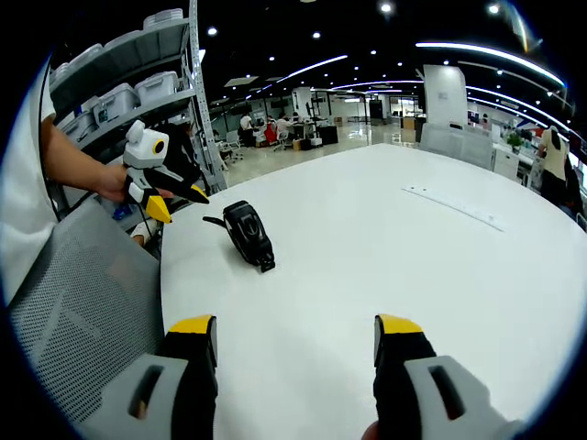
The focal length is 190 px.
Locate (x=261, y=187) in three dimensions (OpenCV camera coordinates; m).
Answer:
(-0.110, -0.122, 0.581)

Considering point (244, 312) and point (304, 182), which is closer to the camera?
point (244, 312)

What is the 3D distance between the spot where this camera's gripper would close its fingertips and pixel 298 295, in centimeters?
10.9

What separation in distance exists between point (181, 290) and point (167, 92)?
123.5 centimetres

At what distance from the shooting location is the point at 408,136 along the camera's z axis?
423.1cm

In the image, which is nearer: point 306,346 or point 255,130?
point 306,346

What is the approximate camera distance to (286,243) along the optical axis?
327 millimetres

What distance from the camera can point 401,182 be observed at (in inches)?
18.76

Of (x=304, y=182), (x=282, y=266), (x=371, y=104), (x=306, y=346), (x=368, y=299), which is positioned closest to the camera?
(x=306, y=346)

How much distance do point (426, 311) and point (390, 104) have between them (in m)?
6.954

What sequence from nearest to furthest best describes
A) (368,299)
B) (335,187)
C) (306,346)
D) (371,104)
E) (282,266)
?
(306,346)
(368,299)
(282,266)
(335,187)
(371,104)

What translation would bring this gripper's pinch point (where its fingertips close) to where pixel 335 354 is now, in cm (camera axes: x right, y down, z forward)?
(3.3, 6.4, 3.4)

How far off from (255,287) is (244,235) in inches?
2.97

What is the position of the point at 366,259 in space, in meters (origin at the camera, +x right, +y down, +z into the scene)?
(0.099, 0.047, 0.266)

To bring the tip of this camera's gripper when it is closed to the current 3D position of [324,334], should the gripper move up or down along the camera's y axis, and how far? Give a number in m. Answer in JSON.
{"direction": "down", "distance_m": 0.051}

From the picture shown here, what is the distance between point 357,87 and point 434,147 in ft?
19.361

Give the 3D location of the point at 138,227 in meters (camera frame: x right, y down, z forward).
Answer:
(-0.871, 0.003, 0.804)

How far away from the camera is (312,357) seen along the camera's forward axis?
16.1cm

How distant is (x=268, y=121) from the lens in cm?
495.2

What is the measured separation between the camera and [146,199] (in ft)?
0.705

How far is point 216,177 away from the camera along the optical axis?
1.003 m

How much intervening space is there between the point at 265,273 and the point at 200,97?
3.307 ft

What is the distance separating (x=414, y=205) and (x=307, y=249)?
0.853 ft

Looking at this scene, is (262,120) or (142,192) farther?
(262,120)

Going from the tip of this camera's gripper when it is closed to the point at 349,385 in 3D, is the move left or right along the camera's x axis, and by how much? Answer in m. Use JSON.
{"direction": "right", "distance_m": 0.044}

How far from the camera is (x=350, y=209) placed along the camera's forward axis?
0.392 metres

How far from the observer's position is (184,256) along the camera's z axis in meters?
0.334
